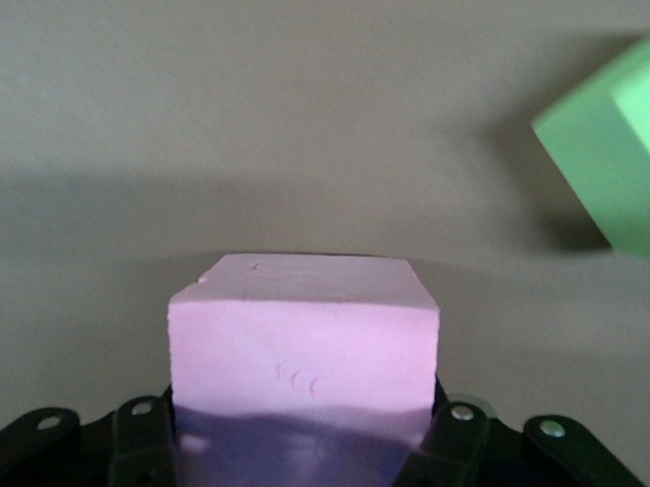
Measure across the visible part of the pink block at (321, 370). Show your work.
Actual size ≈ 6.0 cm
Endpoints: (171, 370), (435, 370)
Size in pixels = 435 - 171 = 264 px
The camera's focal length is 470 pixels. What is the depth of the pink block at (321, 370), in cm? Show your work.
Depth = focal length · actual size / size in pixels = 470 · 6.0 / 264 = 10.7 cm
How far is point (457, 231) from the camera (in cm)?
17.7
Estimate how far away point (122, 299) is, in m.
0.179
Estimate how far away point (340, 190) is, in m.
0.177
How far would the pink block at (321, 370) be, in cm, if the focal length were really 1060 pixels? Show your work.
Depth = focal length · actual size / size in pixels = 1060 · 6.0 / 264 = 24.1 cm
